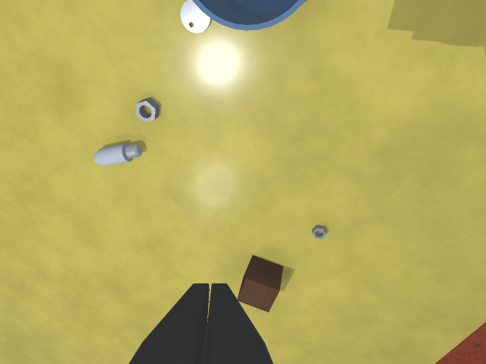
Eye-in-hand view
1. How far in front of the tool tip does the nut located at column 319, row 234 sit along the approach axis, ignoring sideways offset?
7.6 inches
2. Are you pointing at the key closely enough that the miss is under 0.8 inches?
No
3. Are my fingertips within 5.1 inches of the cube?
No
